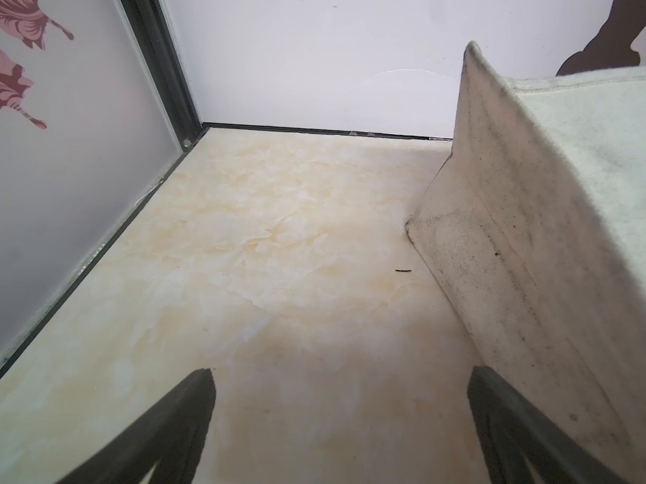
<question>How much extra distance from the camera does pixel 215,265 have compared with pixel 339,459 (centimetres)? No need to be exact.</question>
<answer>9 centimeters.</answer>
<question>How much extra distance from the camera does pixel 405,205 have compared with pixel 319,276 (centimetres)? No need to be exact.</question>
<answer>6 centimeters.</answer>
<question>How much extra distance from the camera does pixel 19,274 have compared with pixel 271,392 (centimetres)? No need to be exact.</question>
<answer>8 centimeters.</answer>
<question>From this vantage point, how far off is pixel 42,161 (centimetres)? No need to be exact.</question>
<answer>26 centimeters.</answer>
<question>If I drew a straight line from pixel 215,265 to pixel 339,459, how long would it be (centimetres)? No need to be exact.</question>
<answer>17 centimeters.</answer>
